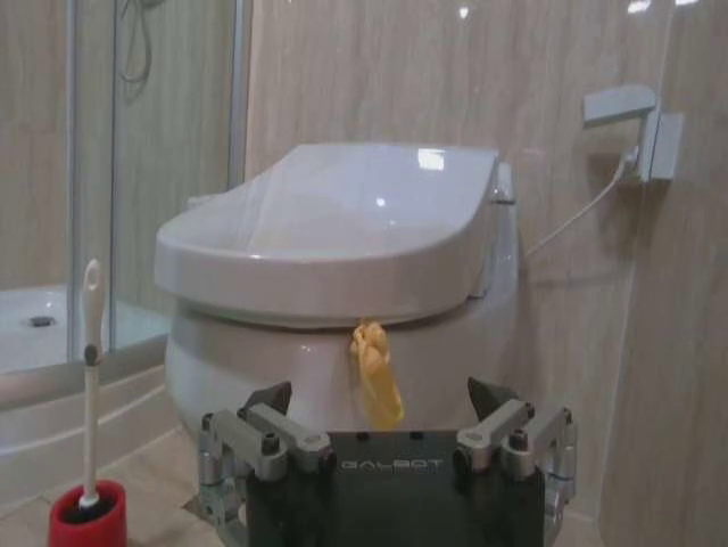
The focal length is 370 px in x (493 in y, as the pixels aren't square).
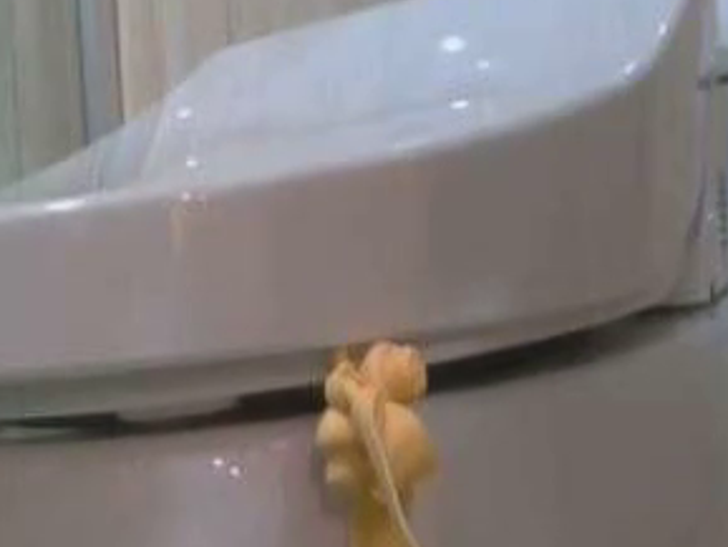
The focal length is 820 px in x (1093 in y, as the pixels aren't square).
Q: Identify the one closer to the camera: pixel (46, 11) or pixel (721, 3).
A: Pixel (721, 3).
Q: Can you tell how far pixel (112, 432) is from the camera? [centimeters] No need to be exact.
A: 25 cm.
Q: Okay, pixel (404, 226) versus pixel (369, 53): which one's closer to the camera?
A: Pixel (404, 226).
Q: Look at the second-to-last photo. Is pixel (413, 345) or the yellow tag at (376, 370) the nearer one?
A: The yellow tag at (376, 370).
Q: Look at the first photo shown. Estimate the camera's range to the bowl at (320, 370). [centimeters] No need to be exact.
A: 31 cm.
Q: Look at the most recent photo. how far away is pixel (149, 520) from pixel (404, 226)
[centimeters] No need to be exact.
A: 10 cm.
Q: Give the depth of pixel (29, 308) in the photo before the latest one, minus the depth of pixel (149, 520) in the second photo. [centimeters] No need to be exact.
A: 49 cm.
